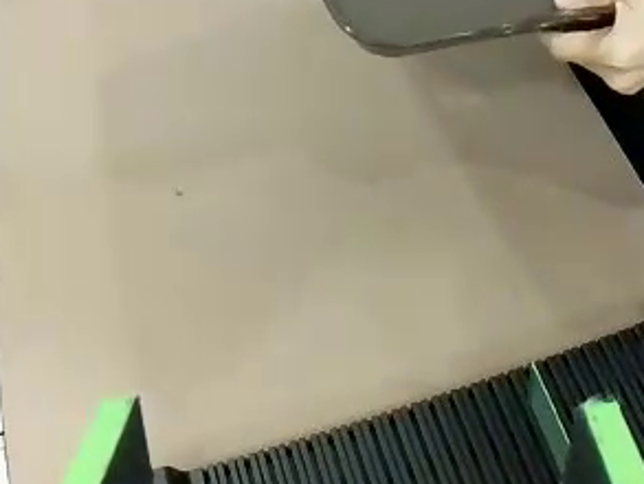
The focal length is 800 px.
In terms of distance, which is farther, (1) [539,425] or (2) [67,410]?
(2) [67,410]

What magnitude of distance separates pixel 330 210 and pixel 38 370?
0.955 feet

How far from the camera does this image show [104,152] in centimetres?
75.3

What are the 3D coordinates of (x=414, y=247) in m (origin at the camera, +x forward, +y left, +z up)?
(0.669, -0.079, -0.005)

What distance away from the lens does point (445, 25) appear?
496 mm

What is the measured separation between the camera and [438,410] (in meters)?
0.574

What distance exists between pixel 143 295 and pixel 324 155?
21.1 centimetres

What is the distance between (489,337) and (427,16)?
26.3 cm

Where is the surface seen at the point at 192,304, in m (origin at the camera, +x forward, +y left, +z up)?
(0.657, 0.109, -0.053)

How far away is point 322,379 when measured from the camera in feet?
2.014

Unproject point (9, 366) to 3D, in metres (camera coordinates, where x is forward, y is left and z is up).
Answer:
(0.640, 0.269, -0.109)

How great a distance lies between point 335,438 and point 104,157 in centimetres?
36.5

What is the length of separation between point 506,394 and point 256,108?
0.372 metres

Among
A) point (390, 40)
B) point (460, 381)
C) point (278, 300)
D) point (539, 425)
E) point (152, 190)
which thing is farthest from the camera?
point (152, 190)

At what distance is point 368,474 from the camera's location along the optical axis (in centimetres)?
55.2

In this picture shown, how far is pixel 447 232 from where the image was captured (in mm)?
675

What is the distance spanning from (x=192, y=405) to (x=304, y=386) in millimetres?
90

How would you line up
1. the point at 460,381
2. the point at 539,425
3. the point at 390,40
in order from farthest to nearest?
the point at 460,381, the point at 539,425, the point at 390,40

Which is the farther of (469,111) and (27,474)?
(469,111)

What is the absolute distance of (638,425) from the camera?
550mm

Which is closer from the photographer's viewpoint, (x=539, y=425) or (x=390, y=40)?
(x=390, y=40)

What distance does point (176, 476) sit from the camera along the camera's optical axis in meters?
0.544

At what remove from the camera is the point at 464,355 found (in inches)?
24.17
